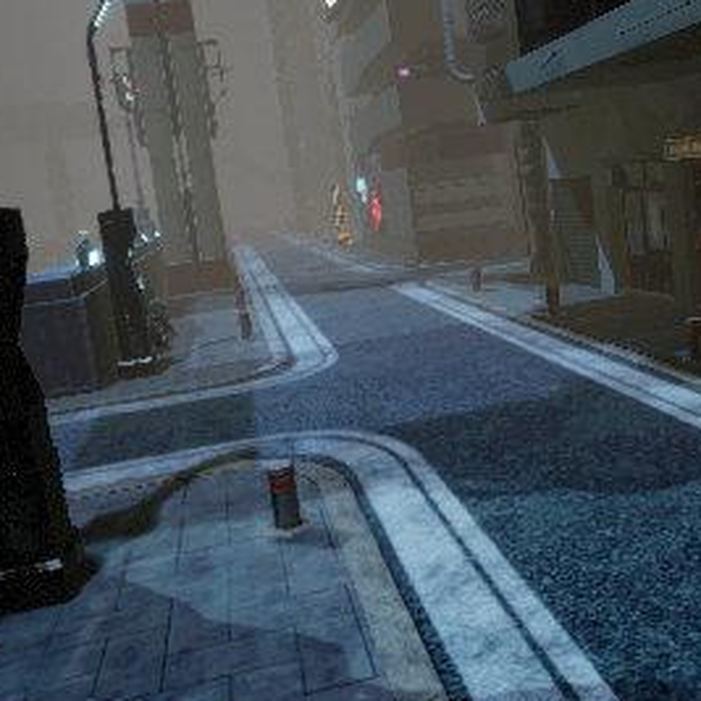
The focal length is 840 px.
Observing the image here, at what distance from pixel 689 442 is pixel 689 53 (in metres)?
5.70

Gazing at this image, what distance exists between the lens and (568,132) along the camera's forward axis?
18045 mm

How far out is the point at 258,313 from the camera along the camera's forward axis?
22.2 metres

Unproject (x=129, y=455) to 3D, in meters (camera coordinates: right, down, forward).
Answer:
(-2.62, 1.22, 10.67)

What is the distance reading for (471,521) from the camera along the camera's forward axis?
7.11 m

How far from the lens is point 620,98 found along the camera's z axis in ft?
50.5

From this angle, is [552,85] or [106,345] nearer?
[552,85]

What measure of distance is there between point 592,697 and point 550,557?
168 cm

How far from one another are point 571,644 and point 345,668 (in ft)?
4.47

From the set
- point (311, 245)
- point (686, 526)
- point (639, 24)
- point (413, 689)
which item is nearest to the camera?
point (413, 689)

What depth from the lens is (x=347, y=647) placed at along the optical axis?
551 centimetres

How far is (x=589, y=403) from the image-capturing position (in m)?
9.92

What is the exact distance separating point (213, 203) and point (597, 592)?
85.7ft

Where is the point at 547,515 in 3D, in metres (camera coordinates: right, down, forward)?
(1.65, 1.34, 6.96)

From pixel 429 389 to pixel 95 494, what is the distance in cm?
456

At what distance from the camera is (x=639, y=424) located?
8884 millimetres

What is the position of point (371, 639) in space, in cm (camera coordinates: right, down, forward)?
(16, 181, 556)

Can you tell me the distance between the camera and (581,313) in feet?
50.9

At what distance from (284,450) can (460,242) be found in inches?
858

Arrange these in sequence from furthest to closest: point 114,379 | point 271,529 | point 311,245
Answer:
point 311,245 > point 114,379 > point 271,529

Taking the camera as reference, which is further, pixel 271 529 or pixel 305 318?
pixel 305 318

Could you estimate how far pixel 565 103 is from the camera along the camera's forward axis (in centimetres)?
1664

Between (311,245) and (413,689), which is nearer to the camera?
(413,689)
